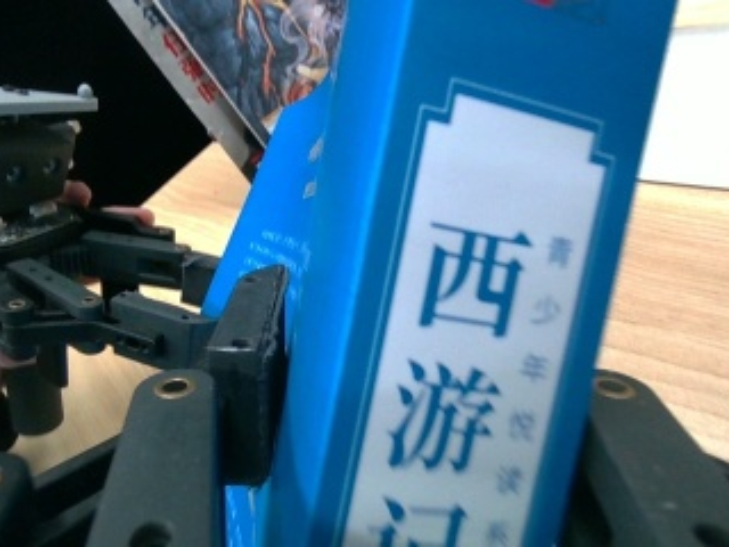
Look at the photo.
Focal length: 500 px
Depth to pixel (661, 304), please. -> 20.3 cm from the camera.
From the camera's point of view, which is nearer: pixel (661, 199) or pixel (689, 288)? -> The closer one is pixel (689, 288).
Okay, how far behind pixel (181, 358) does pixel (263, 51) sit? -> I'd say 19.0 cm.
